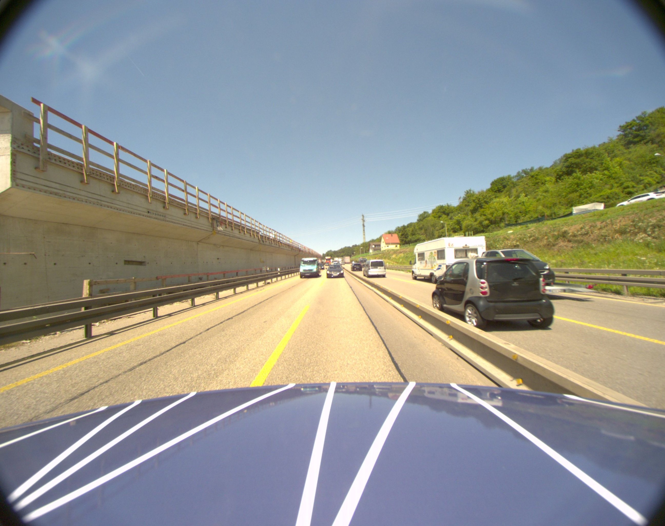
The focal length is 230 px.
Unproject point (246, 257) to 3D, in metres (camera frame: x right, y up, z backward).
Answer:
(-9.45, 0.91, -25.41)

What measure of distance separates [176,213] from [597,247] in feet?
118

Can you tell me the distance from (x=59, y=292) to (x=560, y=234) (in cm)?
4239

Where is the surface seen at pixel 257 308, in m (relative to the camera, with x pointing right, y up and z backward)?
(-2.98, -1.67, -9.13)

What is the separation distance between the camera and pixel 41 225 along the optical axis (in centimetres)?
776

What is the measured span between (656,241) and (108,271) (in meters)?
36.9

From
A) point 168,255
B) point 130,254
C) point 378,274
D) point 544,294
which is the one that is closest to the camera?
point 544,294

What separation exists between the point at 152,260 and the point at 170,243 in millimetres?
1814

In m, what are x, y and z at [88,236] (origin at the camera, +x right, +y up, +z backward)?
(-9.69, 1.14, -9.23)

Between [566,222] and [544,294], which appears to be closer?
[544,294]

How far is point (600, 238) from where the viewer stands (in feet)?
79.4

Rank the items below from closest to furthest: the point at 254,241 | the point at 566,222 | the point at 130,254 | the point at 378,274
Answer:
the point at 130,254, the point at 378,274, the point at 254,241, the point at 566,222

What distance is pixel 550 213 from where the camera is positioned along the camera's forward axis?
165 feet

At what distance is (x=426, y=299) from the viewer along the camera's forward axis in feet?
32.5

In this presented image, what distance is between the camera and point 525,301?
3.55 metres

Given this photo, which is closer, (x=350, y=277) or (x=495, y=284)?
(x=495, y=284)

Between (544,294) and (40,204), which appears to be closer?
(544,294)

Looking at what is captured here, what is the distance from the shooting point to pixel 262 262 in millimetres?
26880

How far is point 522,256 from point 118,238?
1666cm

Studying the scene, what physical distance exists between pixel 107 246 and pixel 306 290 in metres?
9.46

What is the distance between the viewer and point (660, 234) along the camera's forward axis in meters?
20.1

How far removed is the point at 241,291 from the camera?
15280mm

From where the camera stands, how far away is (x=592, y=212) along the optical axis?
30.5 meters
